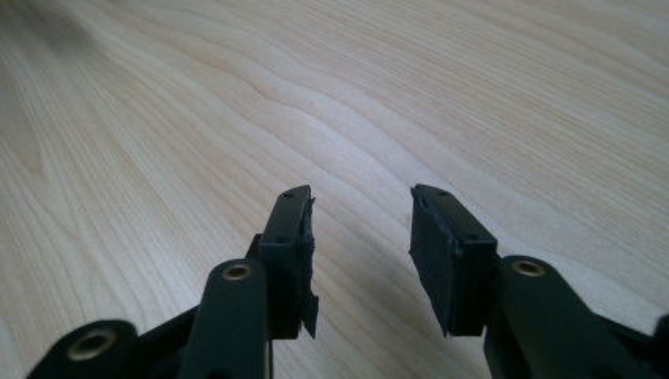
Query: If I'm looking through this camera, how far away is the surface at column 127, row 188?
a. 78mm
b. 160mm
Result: b
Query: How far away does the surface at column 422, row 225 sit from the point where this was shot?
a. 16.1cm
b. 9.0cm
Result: b
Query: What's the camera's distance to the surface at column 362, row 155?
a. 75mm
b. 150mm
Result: b
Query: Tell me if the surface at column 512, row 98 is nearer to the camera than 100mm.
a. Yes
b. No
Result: b
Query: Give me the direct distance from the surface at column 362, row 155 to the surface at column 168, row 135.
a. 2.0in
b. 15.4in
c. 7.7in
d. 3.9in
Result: d
